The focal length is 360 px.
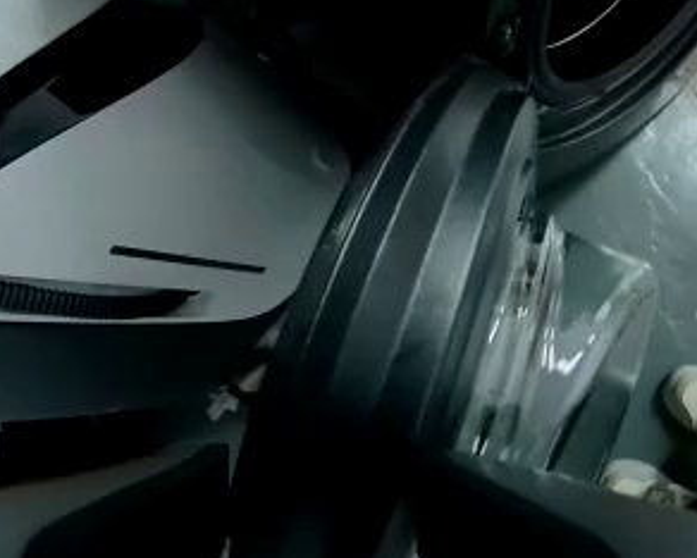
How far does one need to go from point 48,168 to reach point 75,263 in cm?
11.0

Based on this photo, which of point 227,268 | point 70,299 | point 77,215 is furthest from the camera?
point 227,268

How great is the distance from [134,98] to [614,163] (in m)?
0.768

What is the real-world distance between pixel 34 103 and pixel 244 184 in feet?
0.804

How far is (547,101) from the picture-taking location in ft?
1.181

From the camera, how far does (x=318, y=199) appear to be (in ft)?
1.776

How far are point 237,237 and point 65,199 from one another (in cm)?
21.9

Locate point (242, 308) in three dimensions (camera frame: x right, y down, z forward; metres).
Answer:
(-0.174, 0.049, 0.575)

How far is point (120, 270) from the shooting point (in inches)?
14.40

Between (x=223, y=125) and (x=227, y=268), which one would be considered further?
(x=227, y=268)

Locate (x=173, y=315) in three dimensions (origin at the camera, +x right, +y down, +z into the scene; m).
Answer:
(-0.248, 0.053, 0.477)

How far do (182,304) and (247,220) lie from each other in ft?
0.492

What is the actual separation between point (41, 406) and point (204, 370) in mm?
299

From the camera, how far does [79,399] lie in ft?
1.600

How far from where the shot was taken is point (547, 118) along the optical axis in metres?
0.395

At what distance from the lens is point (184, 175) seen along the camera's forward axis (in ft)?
1.174

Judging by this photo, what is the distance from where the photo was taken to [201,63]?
32.6 centimetres

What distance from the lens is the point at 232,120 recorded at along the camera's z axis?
1.235 ft

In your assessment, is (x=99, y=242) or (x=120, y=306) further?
(x=120, y=306)

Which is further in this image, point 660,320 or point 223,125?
point 660,320

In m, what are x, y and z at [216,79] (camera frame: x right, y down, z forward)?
(-0.141, -0.216, 0.346)

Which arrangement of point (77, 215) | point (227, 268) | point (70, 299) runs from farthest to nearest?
point (227, 268)
point (70, 299)
point (77, 215)

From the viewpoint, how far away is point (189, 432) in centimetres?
103.2
